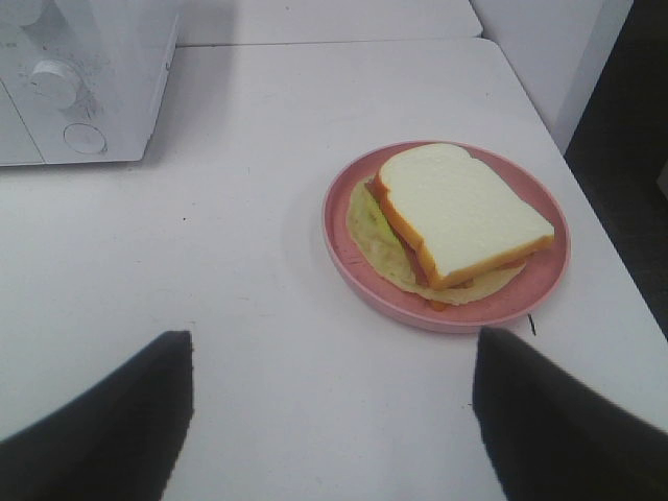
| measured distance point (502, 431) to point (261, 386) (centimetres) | 29.7 |
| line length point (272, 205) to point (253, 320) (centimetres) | 12.7 |
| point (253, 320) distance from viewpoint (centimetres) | 41.6 |
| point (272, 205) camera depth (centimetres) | 49.8 |
